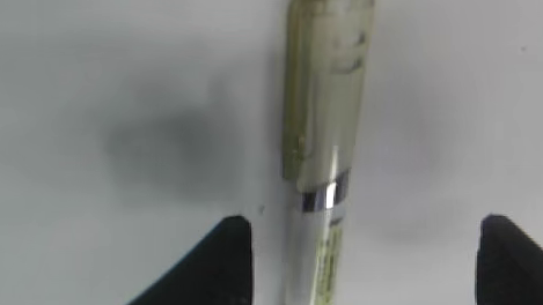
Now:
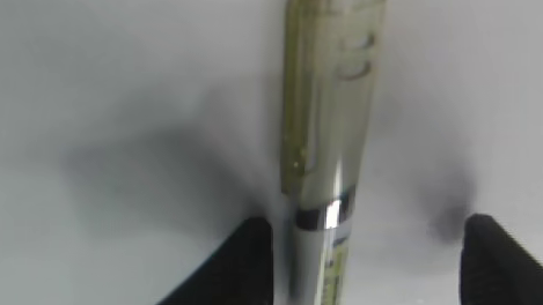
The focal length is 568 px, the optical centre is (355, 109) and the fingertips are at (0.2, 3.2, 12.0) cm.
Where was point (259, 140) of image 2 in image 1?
[264, 121]
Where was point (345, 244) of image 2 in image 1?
[340, 225]
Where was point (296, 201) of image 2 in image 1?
[295, 185]
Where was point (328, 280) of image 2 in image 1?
[324, 259]
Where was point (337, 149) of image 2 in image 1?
[332, 136]
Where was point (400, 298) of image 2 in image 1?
[391, 280]
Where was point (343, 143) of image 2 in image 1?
[338, 131]
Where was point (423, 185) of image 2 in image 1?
[413, 170]
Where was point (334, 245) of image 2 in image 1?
[329, 225]
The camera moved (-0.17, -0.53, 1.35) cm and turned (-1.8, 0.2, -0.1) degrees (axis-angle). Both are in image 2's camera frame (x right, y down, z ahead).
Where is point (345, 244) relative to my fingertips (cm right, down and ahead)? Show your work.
Same point in image 1: (340, 225)
Lens distortion: small
Without the rotation = (340, 225) rotated by (1.8, -0.2, 0.1) degrees = (338, 207)
Shift in y = 207 - 244 = -37 px
Pixels from centre = 207 - 109 = 98 px
Depth = (focal length × move down - pixels from centre × move ahead) / shift = (568 × (-0.53) - 98 × 1.35) / (-37) = (-301.04 - 132.3) / (-37) = -433.34 / (-37) = 11.7 cm
Right of the camera = (x - centre x) × depth / focal length = (345 - 355) × 11.7 / 568 = -0.2 cm
Down from the camera = (y - centre y) × depth / focal length = (244 - 109) × 11.7 / 568 = 2.8 cm
From the fingertips = (right, down, depth) - fingertips = (-0.2, 2.8, 11.7) - (0.2, 3.2, 12.0) = (-0.4, -0.4, -0.3) cm
Is that point where the fingertips would close? yes
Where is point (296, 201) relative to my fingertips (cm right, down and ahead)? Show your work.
Same point in image 1: (295, 185)
Lens distortion: small
Without the rotation = (295, 185) rotated by (1.8, -0.2, 0.1) degrees = (293, 167)
Shift in y = 167 - 201 = -34 px
Pixels from centre = 167 - 109 = 58 px
Depth = (focal length × move down - pixels from centre × move ahead) / shift = (568 × (-0.53) - 58 × 1.35) / (-34) = (-301.04 - 78.3) / (-34) = -379.34 / (-34) = 11.2 cm
Right of the camera = (x - centre x) × depth / focal length = (296 - 355) × 11.2 / 568 = -1.2 cm
Down from the camera = (y - centre y) × depth / focal length = (201 - 109) × 11.2 / 568 = 1.8 cm
From the fingertips = (right, down, depth) - fingertips = (-1.2, 1.8, 11.2) - (0.2, 3.2, 12.0) = (-1.4, -1.4, -0.8) cm
Is that point where the fingertips would close? maybe
